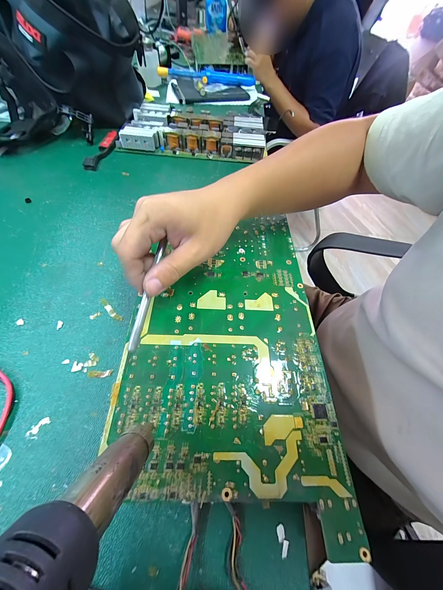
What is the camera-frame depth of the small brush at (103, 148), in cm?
48.8
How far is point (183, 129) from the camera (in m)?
0.516
